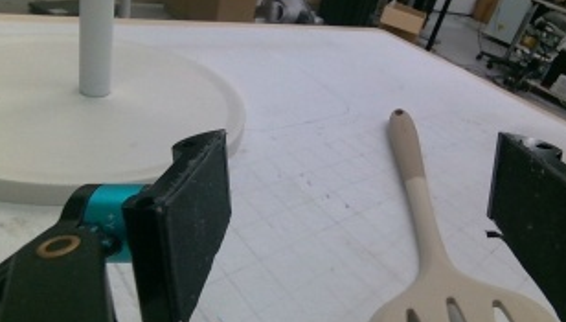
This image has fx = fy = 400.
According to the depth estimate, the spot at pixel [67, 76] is 29.5 cm from the camera.
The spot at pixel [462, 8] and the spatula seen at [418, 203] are 496.7 cm apart.
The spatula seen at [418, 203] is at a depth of 27.4 cm.
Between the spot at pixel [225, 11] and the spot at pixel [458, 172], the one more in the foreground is the spot at pixel [458, 172].
